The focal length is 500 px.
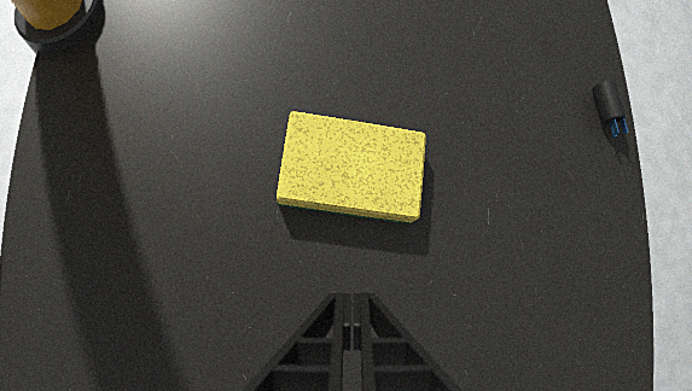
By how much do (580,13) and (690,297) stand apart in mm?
1453

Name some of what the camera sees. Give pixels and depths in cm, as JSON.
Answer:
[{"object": "plug", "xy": [610, 105], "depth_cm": 43.4}, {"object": "sponge", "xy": [352, 168], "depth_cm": 38.3}]

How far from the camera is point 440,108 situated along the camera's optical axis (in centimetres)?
43.2

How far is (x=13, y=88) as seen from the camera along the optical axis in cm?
126.9

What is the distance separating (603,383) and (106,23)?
56.8cm

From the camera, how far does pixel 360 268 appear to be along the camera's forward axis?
1.286 feet

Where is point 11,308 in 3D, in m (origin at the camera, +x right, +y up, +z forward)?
(-0.277, -0.096, 0.343)

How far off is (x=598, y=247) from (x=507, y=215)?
0.101m

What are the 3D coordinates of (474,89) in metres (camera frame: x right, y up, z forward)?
(0.118, 0.097, 0.441)

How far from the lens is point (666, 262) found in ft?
4.742

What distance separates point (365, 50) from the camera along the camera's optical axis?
0.434 meters

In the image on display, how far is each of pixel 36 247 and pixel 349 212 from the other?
0.860ft

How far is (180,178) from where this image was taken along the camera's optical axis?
1.270 ft

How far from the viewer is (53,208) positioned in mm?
366

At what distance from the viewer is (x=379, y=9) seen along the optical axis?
1.465 feet
